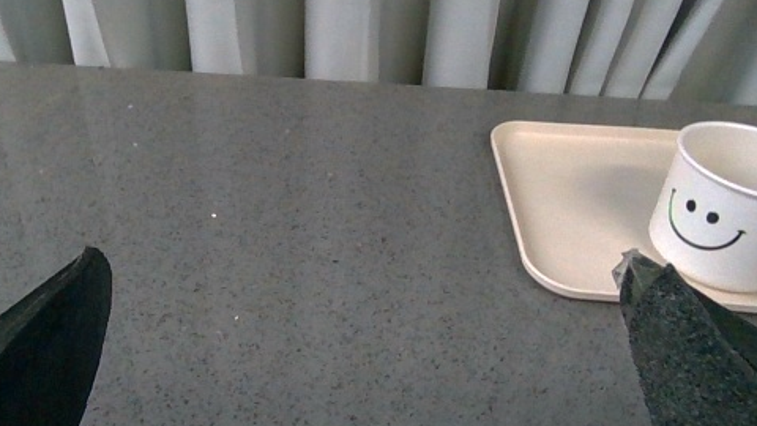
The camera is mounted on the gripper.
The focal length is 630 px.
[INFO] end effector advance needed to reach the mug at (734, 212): 0.235 m
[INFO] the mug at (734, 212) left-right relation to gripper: right
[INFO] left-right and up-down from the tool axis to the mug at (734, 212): 0.259 m right; 0.162 m down
